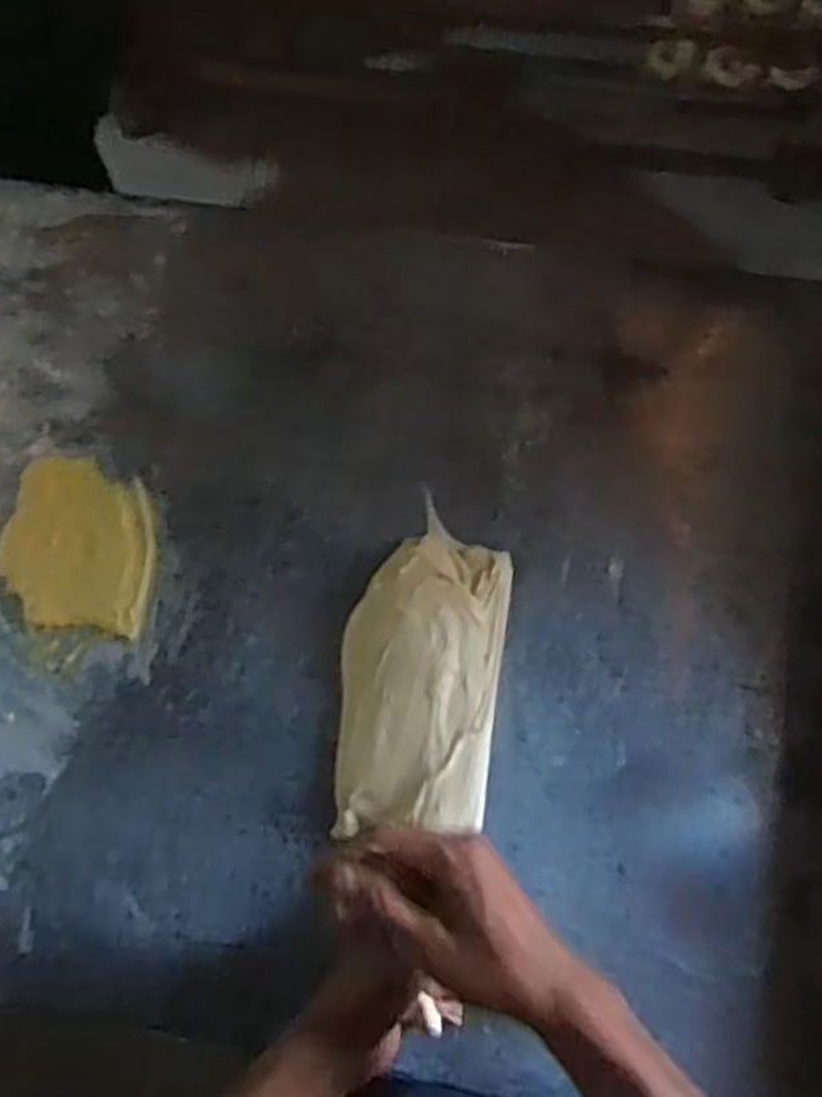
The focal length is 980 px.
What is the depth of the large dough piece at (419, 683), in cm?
67.3
